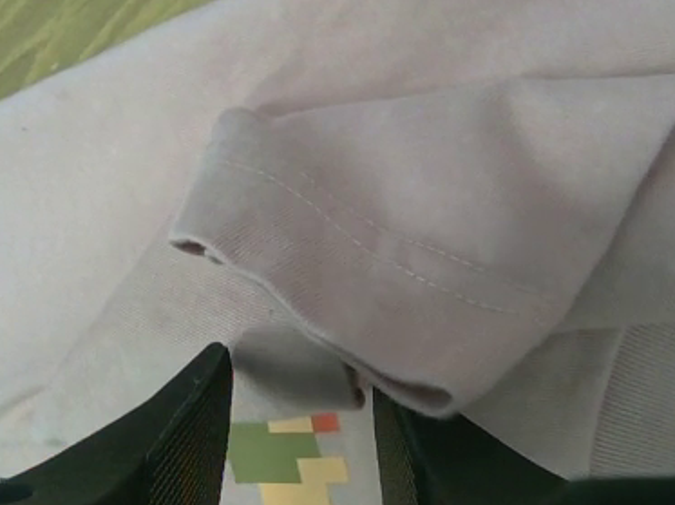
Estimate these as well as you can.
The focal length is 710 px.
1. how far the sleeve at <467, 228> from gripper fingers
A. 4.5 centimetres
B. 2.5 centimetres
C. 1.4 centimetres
A.
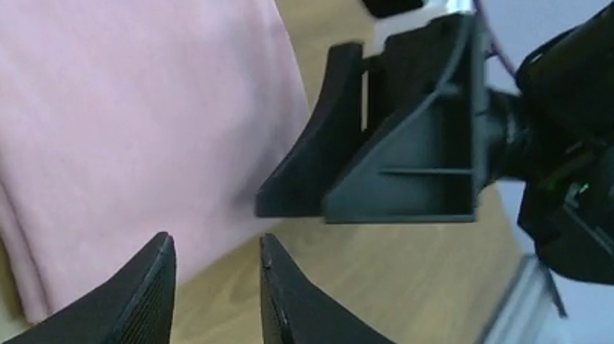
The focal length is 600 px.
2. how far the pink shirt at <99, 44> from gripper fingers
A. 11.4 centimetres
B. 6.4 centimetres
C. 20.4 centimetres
C.
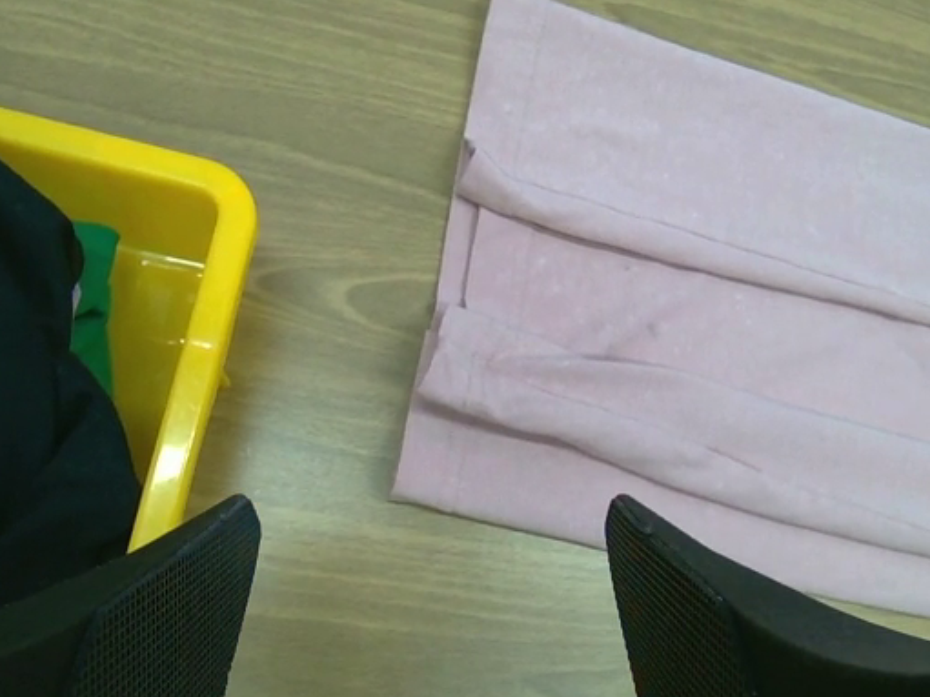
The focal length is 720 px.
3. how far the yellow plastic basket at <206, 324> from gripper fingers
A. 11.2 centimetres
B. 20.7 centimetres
A.
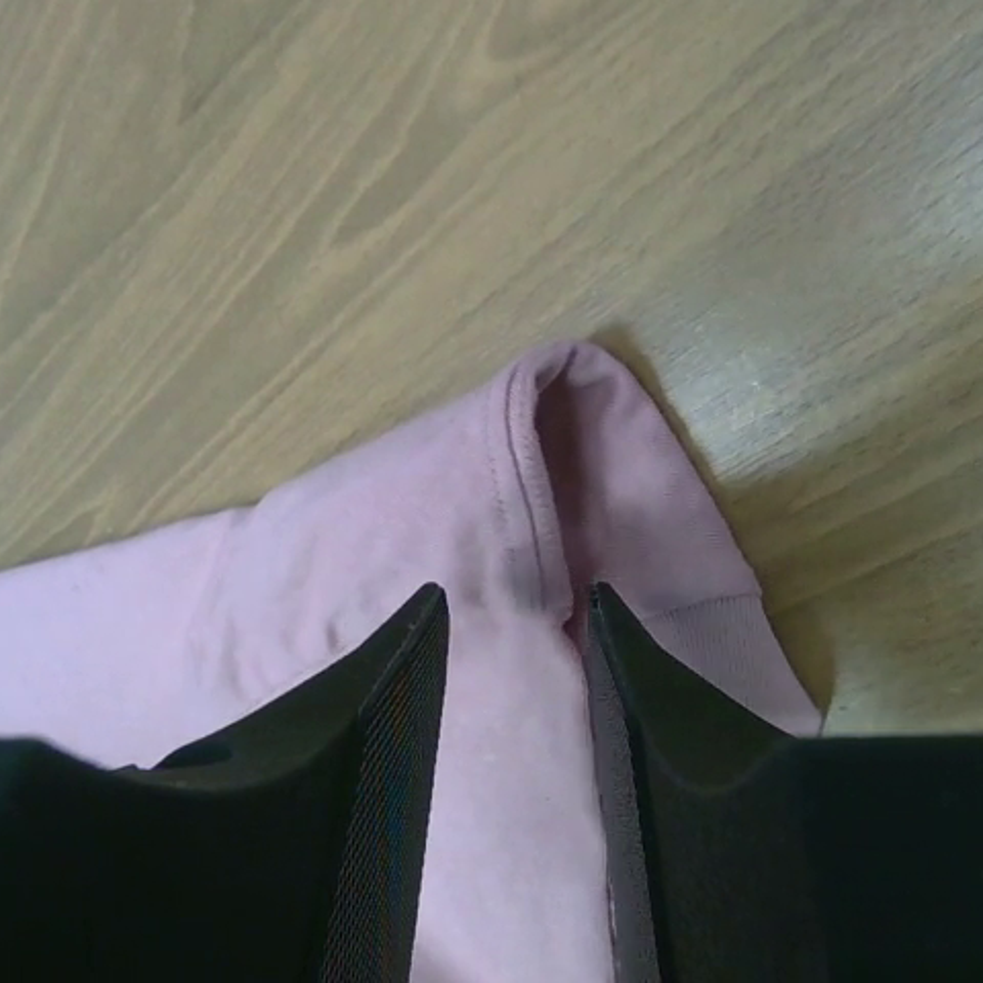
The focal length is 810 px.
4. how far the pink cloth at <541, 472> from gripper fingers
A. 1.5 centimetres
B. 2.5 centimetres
B.
